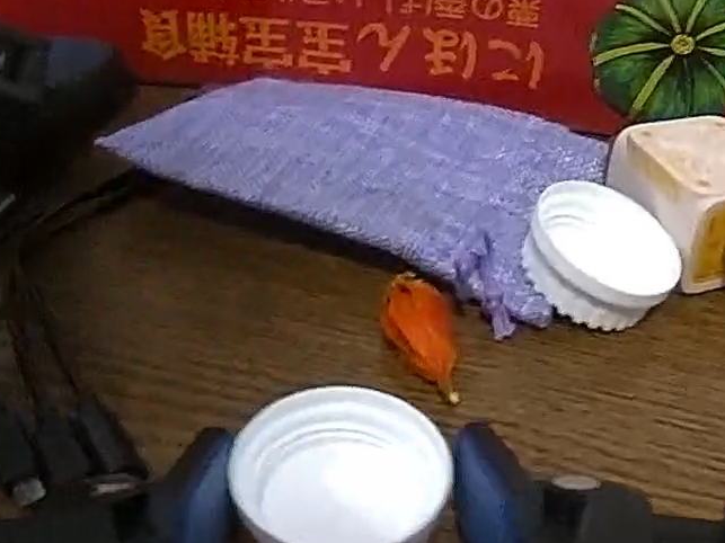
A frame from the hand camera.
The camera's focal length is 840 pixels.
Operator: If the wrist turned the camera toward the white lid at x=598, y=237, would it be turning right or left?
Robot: right
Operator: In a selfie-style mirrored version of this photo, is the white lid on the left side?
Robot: yes
